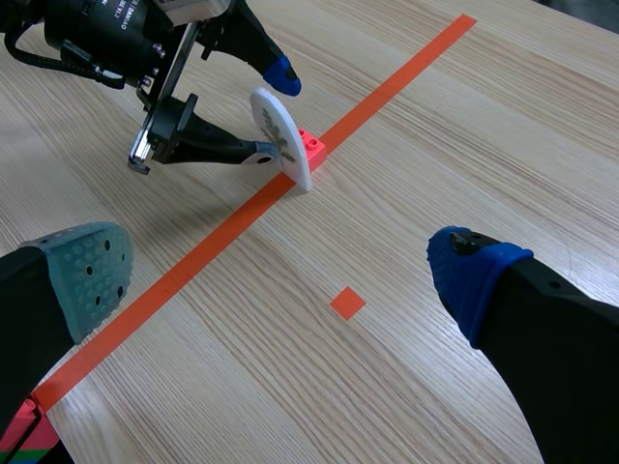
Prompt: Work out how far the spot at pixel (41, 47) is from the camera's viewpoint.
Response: around 459 mm

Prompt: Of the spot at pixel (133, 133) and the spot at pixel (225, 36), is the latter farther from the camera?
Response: nope

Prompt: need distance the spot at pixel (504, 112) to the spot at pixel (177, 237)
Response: around 332 mm

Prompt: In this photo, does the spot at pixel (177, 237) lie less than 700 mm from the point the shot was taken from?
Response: yep

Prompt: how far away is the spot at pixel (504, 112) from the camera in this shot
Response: around 369 mm

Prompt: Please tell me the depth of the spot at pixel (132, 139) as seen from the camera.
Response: around 382 mm

